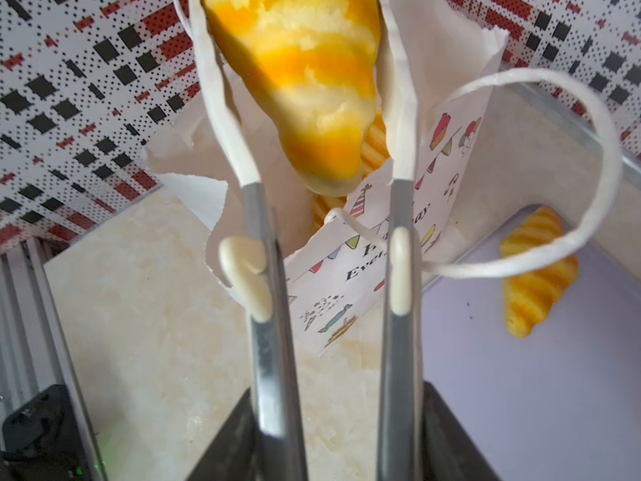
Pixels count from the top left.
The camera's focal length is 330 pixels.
To be in line with the croissant at pixel 536,289, the fingertips should slide 0.216 m right.
The croissant at pixel 536,289 lies ahead of the gripper tips, along the gripper axis, by 0.234 m.
In the gripper's forward direction, the gap from the tips to the white paper bag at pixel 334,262 measures 0.144 m.
To line the gripper up with the white paper bag, it needs to move 0.003 m left.
